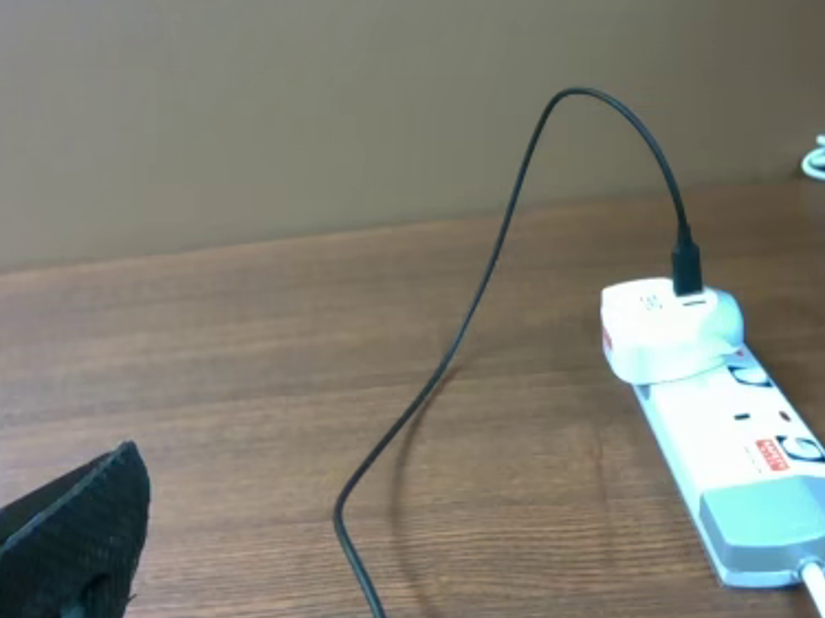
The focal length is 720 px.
| L/R of the red-marked label at column 768, row 447 w.r.t. gripper | right |
| axial distance tip to the red-marked label at column 768, row 447 | 17.2 centimetres |
